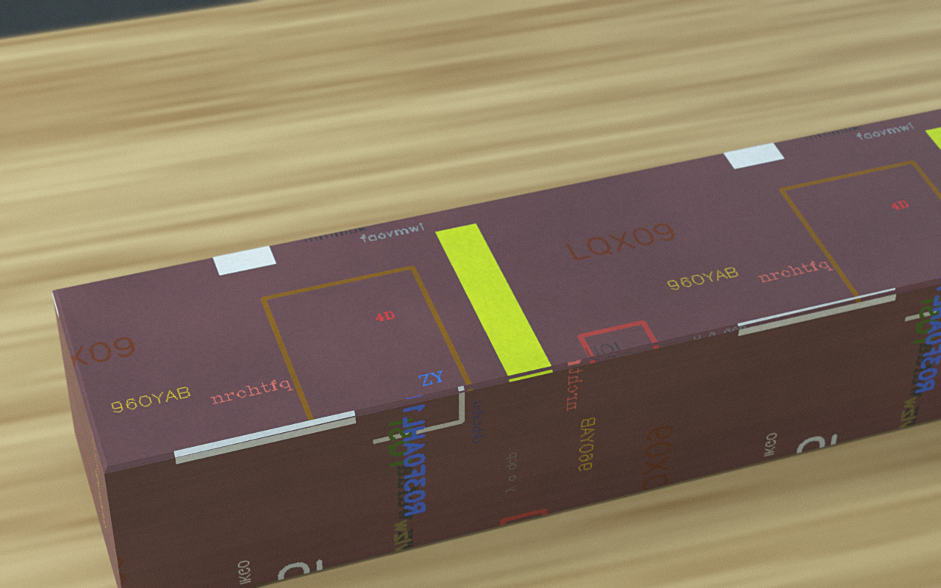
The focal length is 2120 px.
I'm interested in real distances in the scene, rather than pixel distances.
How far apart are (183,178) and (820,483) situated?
159mm

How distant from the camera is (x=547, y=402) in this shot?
1.226 feet

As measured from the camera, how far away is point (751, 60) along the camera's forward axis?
505mm

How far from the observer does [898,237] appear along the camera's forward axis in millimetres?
396

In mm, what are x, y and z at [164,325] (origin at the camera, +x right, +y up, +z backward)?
(-54, -6, -376)

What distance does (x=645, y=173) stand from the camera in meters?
0.41

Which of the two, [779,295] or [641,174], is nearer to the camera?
[779,295]

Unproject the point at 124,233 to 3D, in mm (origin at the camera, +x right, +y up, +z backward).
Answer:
(-74, 13, -454)

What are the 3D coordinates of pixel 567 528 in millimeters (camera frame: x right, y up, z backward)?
(18, -43, -392)

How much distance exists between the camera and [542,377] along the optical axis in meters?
0.37

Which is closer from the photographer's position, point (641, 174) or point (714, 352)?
point (714, 352)

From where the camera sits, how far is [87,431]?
36.8 cm

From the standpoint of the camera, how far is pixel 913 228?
1.307 feet

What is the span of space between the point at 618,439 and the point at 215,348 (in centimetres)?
7.5

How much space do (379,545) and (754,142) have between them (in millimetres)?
150

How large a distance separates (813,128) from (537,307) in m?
0.13

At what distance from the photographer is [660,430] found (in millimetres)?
388

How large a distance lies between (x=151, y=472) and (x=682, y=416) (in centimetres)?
9.9

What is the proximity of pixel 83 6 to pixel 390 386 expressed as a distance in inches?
51.15

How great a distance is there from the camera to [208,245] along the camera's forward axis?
1.481 ft
